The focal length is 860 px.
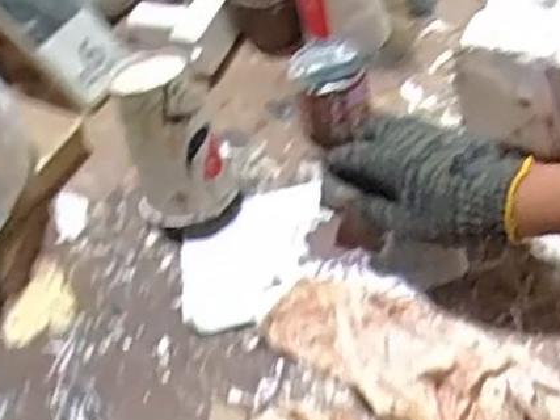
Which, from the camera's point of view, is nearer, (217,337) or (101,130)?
(217,337)

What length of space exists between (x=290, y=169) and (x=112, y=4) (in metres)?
0.324

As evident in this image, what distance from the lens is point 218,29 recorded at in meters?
0.860

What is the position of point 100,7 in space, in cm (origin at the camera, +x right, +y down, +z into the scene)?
(-19.5, -22.1, 96.0)

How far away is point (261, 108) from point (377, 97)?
0.120 m

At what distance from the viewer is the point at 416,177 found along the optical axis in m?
0.608

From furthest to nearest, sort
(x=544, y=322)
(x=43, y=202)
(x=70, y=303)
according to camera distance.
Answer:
(x=43, y=202) → (x=70, y=303) → (x=544, y=322)

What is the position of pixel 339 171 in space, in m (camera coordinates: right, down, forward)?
(0.047, -0.031, 0.680)

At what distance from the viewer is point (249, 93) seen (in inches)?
34.03

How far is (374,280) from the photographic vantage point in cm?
68.5

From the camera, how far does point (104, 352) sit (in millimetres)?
703

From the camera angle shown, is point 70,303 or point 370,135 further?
point 70,303

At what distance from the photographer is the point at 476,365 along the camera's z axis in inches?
22.16

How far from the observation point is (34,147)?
0.816 meters

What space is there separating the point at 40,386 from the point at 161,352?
0.095m

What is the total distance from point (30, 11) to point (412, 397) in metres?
0.547

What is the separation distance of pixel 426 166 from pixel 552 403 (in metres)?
0.186

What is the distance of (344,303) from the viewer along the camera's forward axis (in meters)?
0.659

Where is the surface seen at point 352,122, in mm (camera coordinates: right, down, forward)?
(65, -78, 768)

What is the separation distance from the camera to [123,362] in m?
0.695

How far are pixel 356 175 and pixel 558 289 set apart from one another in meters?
0.179

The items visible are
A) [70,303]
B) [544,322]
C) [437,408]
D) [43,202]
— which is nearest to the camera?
[437,408]

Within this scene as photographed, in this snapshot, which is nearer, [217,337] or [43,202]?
[217,337]
